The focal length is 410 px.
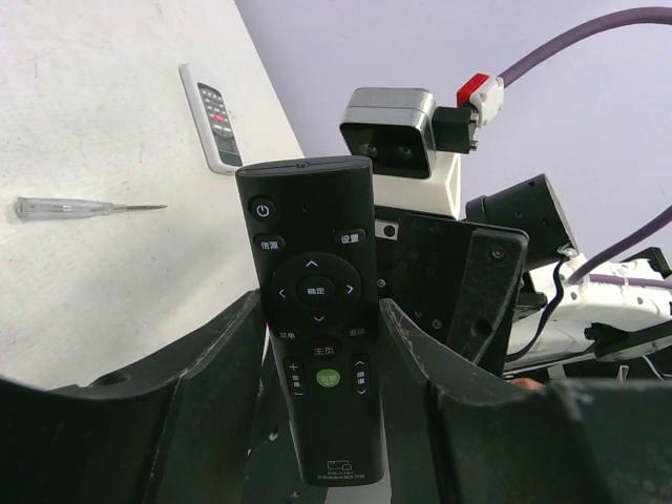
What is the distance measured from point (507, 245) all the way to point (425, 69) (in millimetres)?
579

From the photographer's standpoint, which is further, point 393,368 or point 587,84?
point 587,84

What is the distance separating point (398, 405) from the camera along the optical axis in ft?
0.308

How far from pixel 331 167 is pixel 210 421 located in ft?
0.241

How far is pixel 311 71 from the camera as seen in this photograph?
28.01 inches

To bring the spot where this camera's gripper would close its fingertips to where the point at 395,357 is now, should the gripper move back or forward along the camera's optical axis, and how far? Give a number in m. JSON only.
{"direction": "back", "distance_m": 0.050}

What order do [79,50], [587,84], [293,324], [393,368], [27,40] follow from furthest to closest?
[587,84] → [79,50] → [27,40] → [293,324] → [393,368]

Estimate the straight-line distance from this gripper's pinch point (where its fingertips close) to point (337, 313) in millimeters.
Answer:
12

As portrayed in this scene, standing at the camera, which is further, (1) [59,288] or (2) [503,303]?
(1) [59,288]

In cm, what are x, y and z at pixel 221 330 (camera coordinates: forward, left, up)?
(10.6, 2.9, -1.9)

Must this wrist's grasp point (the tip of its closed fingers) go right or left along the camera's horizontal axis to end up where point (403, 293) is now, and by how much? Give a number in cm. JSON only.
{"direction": "right", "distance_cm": 4.1}

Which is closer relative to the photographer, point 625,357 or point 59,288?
point 59,288

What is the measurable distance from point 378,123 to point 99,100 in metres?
0.296

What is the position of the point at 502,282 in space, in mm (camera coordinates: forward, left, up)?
(180, -74, -11)

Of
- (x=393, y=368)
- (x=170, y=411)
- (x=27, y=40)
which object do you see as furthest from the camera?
(x=27, y=40)

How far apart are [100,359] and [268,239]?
0.234 m

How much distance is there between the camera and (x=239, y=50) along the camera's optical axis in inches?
25.00

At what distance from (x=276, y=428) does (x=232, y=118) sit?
15.60 inches

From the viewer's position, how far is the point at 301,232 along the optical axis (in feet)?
0.415

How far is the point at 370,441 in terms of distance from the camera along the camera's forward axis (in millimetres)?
164

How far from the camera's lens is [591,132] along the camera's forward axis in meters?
0.665

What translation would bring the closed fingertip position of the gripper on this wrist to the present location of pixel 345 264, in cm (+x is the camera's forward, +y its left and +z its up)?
(-1.8, -0.9, 1.5)

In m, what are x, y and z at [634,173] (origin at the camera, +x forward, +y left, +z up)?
(0.677, -0.499, 0.138)

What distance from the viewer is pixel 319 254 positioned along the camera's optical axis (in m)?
0.129

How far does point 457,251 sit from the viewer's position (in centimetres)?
19.6

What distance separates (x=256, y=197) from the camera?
0.401 ft

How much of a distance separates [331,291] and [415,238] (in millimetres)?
83
